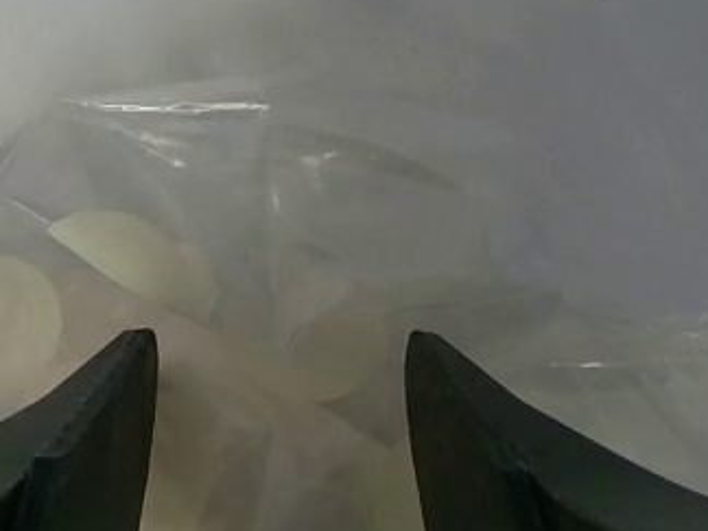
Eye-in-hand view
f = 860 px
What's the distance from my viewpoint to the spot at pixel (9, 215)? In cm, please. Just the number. 16.8
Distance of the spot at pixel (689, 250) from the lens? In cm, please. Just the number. 14.3
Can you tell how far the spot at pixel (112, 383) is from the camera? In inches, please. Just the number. 4.5
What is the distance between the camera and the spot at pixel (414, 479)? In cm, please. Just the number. 15.2
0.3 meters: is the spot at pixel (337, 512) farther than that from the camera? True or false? False
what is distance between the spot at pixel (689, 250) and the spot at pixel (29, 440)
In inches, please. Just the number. 4.2
